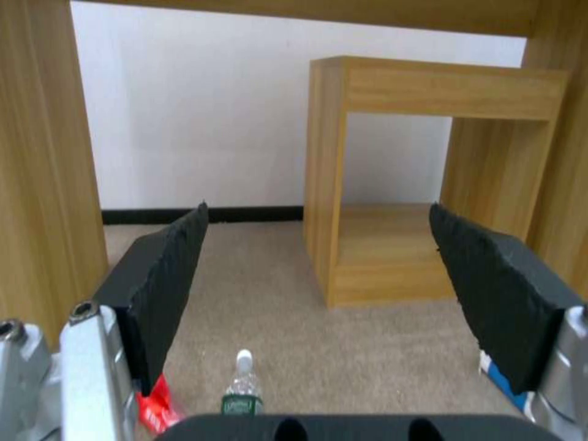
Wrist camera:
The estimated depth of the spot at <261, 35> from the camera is 104.2cm.
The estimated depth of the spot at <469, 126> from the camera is 100.1cm.
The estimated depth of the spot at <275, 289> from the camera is 84.6cm.
